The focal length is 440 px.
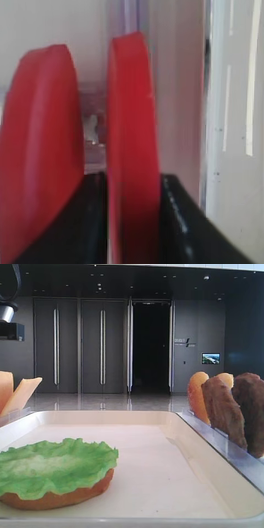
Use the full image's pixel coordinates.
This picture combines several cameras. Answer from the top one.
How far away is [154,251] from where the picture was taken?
99 mm

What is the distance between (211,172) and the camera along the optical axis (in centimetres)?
18.7

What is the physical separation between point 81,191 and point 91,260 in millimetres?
24

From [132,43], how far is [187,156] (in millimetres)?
82

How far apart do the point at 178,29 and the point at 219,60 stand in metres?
0.020

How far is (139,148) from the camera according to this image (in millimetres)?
97

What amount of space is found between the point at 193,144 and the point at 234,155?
0.018 m

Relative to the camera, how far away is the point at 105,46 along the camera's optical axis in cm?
16.7

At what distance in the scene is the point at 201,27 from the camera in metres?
0.162

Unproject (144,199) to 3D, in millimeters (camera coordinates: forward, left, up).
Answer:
(96, -3, -14)

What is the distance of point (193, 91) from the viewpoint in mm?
173

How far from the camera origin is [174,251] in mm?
86

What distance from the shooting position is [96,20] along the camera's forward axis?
163 millimetres

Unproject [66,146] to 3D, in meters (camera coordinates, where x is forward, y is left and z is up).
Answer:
(0.132, 0.020, -0.004)

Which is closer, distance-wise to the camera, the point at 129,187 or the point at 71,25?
the point at 129,187

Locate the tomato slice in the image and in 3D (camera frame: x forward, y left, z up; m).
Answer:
(131, 102), at (0.100, 0.000, 0.007)

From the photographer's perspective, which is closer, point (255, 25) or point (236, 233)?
point (255, 25)

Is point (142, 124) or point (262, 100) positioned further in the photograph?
point (262, 100)
